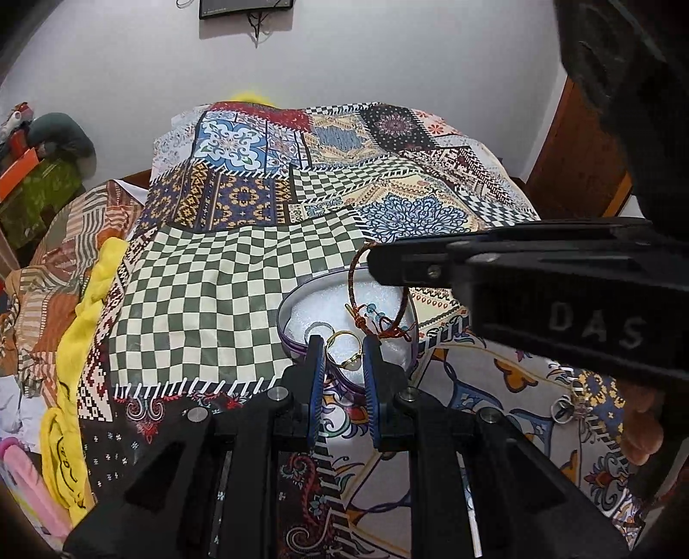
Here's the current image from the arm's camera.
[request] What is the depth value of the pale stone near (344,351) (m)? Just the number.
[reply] 0.174
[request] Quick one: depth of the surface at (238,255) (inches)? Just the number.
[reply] 9.7
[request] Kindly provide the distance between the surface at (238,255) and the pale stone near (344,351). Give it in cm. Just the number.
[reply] 14.7
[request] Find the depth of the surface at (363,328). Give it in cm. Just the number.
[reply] 18.4
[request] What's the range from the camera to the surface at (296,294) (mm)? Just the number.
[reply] 193
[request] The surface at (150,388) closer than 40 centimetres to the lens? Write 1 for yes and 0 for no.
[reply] 1
